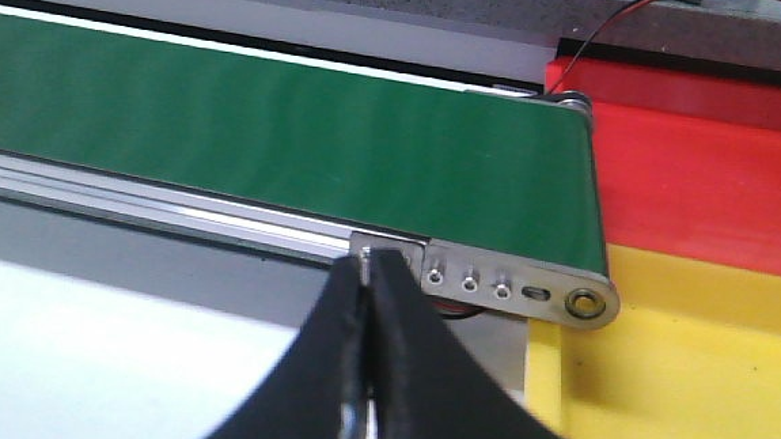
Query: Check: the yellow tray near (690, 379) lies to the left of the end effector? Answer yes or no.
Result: No.
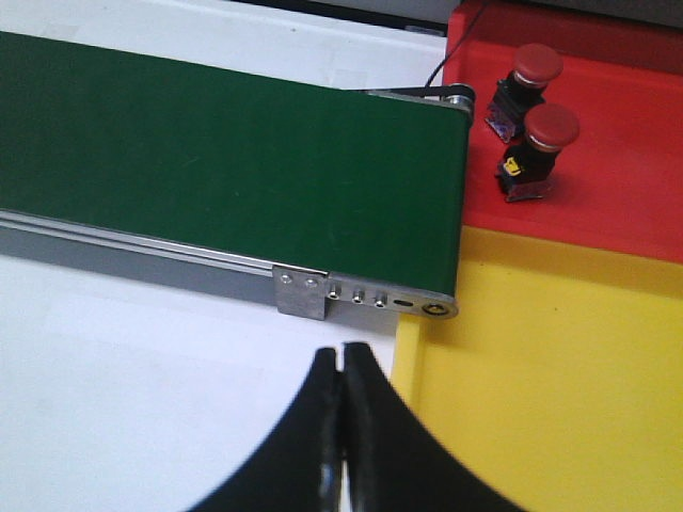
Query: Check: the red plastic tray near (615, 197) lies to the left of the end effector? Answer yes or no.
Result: No.
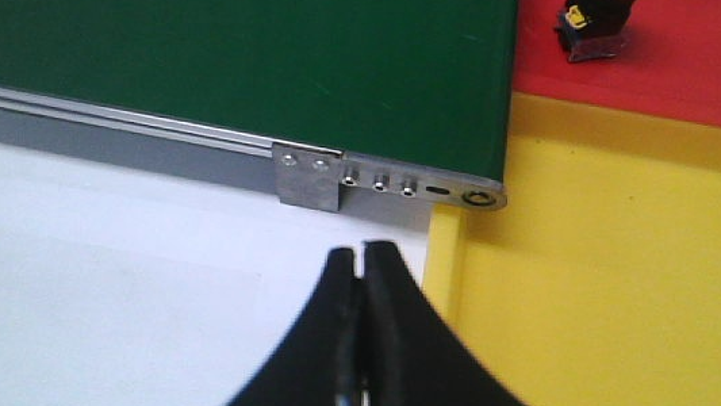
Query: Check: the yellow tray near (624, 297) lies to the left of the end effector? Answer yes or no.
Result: No.
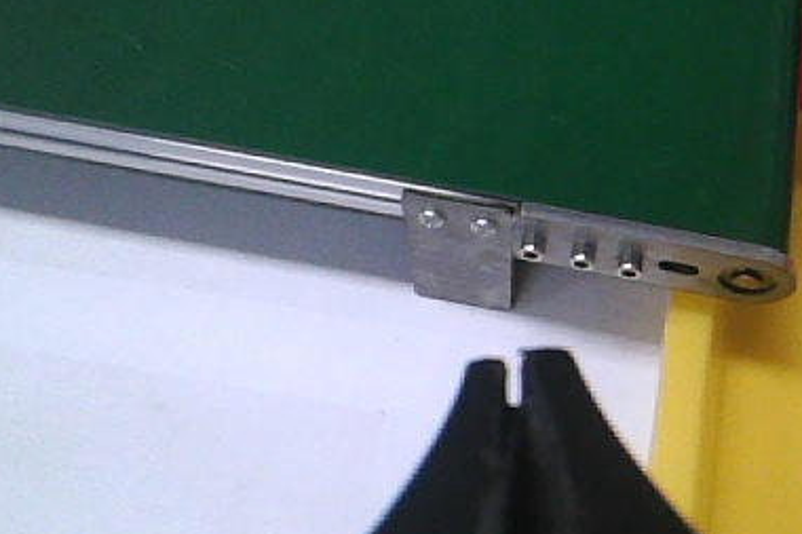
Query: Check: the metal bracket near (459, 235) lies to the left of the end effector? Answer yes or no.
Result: Yes.
